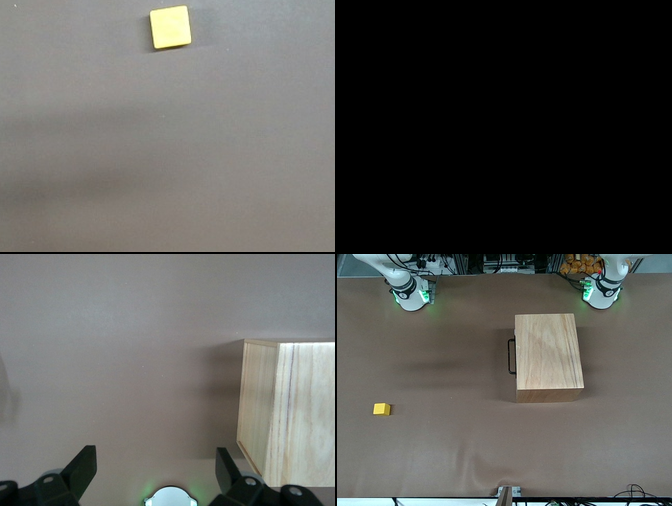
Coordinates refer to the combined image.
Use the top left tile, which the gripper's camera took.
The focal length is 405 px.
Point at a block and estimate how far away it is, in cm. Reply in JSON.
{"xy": [170, 26], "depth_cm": 54.7}
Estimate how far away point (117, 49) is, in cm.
59.3
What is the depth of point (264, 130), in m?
0.612
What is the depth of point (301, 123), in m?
0.607
